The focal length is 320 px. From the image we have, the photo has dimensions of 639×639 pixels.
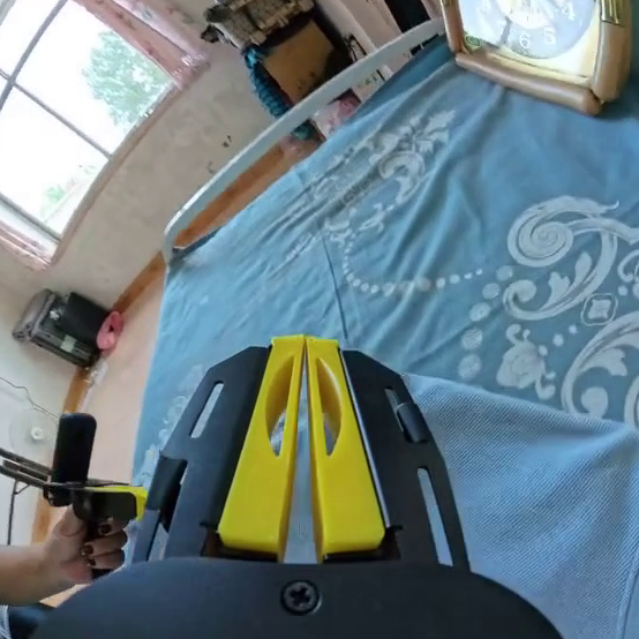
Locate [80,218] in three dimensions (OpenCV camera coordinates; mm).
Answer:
(-2741, -1233, 3018)

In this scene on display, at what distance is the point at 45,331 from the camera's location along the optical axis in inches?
126.87

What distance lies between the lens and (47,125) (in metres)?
2.387

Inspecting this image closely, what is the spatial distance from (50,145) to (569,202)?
4.394 m

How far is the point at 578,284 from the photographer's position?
24.6 cm

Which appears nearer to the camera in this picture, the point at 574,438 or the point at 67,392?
the point at 574,438

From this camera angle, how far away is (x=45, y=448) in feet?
9.382

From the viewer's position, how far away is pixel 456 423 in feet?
0.822

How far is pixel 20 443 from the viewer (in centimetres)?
260.7

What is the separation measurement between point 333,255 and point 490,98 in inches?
16.28

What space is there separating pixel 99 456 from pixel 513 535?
326.1 centimetres

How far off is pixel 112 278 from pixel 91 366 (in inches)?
48.66

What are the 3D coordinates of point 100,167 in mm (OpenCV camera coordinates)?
(-2434, -1778, 2932)

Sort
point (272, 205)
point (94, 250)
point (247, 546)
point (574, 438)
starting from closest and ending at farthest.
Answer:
point (247, 546)
point (574, 438)
point (272, 205)
point (94, 250)

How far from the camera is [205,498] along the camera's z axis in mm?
60

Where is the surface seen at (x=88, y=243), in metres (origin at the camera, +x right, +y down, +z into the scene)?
(-2.783, -0.977, 3.252)

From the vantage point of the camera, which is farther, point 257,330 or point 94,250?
point 94,250

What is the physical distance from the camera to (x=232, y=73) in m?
2.351

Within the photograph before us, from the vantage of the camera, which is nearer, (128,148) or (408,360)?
(408,360)

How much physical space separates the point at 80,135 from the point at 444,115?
3.854 meters

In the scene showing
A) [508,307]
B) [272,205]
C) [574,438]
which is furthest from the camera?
[272,205]

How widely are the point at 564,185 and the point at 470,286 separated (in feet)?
0.598

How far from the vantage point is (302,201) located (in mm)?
661
